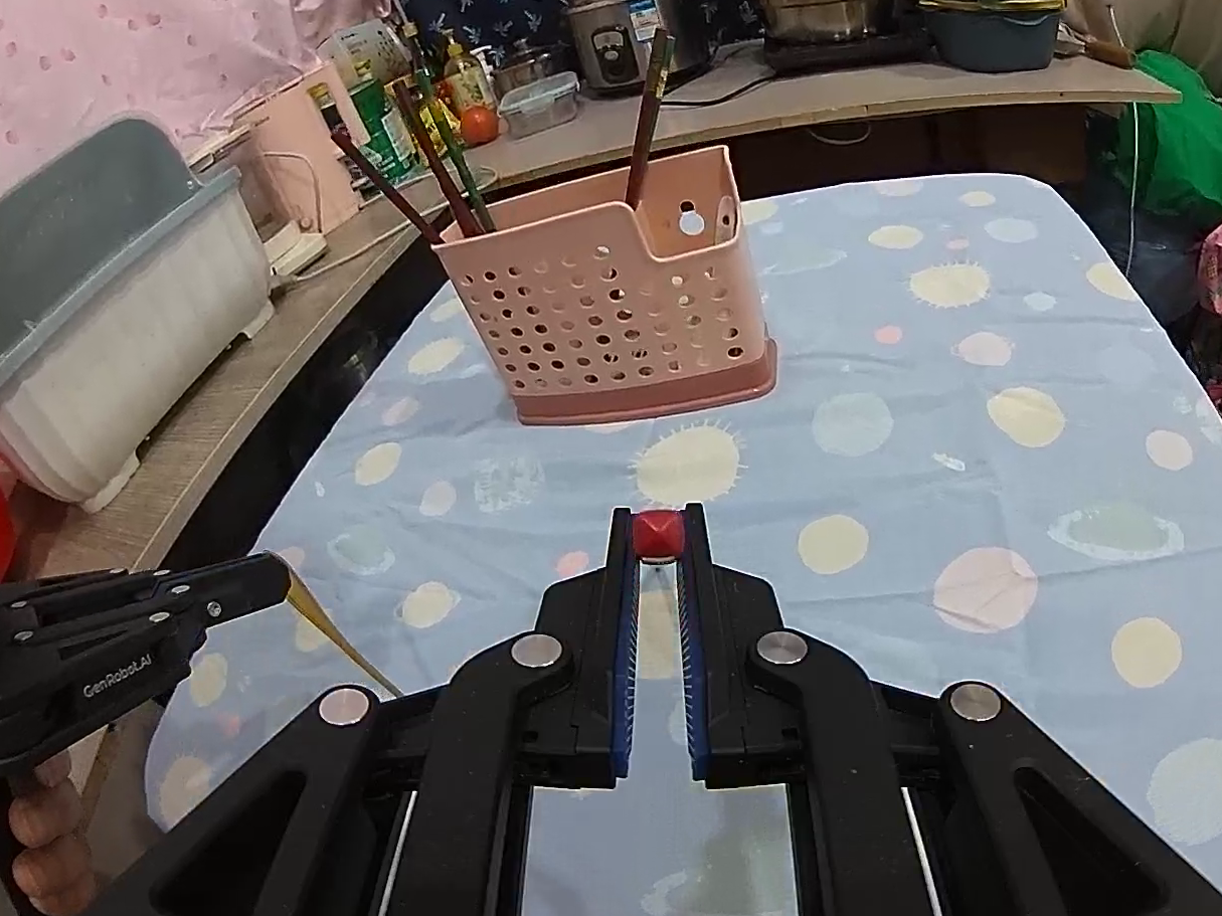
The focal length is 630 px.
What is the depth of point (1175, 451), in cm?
25.2
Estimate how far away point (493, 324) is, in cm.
39.5
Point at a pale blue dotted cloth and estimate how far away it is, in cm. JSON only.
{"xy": [983, 473], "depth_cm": 29.0}
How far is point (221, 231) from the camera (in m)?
0.53
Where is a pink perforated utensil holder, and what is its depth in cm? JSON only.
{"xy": [602, 310], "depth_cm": 36.7}
